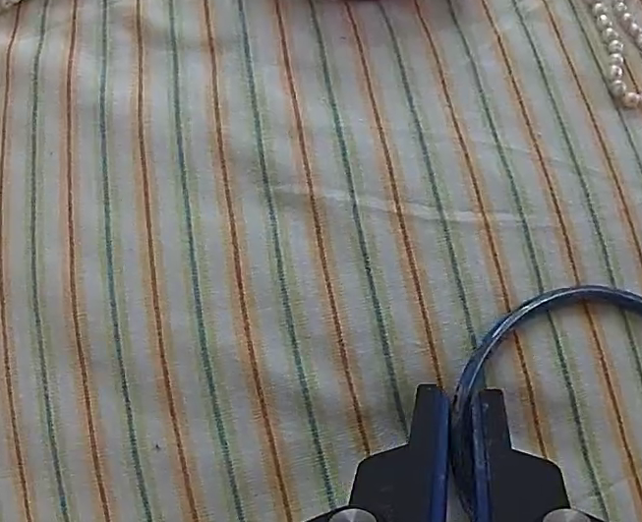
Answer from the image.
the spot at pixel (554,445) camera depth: 11.8 cm.
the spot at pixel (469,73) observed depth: 14.4 cm.
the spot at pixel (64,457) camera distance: 11.4 cm.
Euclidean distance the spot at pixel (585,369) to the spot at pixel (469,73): 7.8 cm.
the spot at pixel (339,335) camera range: 12.4 cm.
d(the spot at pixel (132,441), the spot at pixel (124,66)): 8.8 cm.
